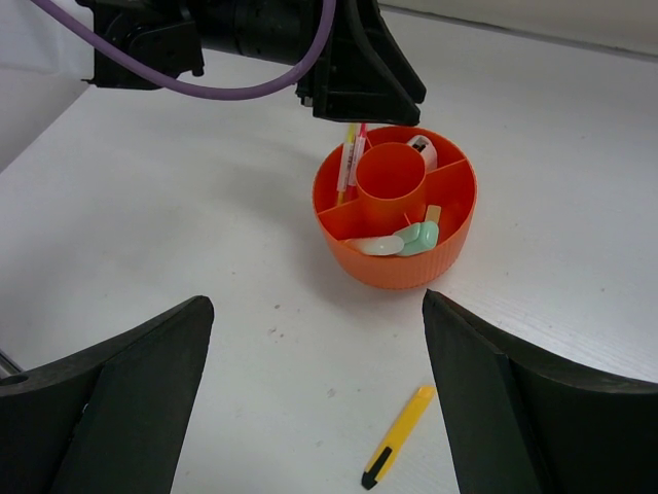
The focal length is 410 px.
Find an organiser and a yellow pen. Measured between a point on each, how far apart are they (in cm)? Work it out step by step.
Organiser: at (387, 203), depth ≈ 33.4 cm
Yellow pen: at (389, 448), depth ≈ 35.2 cm
Difference across the image ≈ 21.1 cm
Depth difference = 35.2 - 33.4 = 1.8 cm
Distance = sqrt(difference across the image^2 + depth difference^2) = sqrt(21.1^2 + 1.8^2) = 21.2 cm
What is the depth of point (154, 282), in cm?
48.2
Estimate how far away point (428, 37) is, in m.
0.59
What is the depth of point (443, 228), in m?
0.40
